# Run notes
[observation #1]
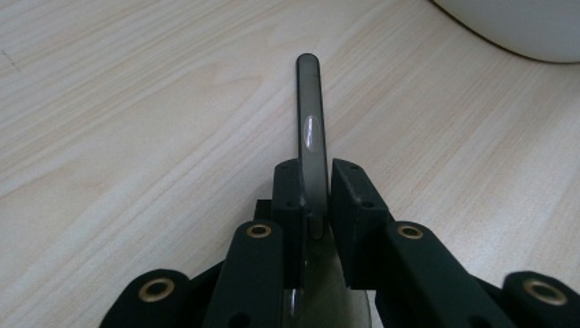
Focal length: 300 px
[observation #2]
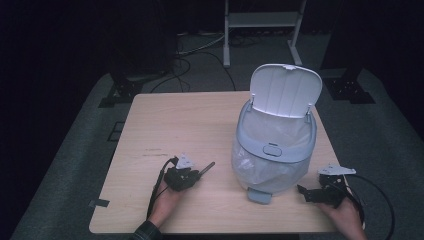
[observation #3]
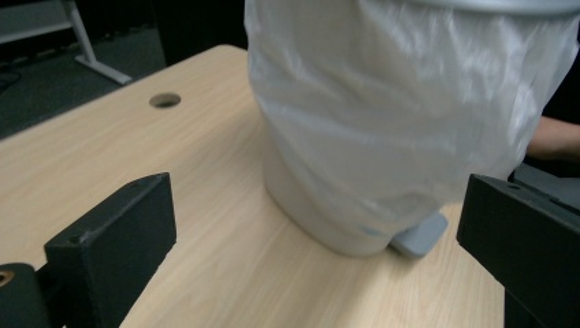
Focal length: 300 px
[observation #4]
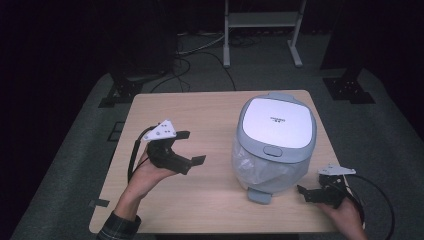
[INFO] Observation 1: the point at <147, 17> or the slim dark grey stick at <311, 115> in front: the slim dark grey stick at <311, 115>
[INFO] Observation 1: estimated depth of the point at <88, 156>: 12.0 cm
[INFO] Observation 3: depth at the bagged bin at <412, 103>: 16.0 cm
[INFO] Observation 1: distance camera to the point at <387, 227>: 7.2 cm
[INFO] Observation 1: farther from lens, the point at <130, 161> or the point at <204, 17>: the point at <204, 17>
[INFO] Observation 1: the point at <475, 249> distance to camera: 10.9 cm
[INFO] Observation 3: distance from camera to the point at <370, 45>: 16.2 cm
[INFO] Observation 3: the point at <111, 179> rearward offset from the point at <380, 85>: 18.2 cm
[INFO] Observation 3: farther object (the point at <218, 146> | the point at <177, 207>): the point at <218, 146>
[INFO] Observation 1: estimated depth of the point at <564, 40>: 13.8 cm
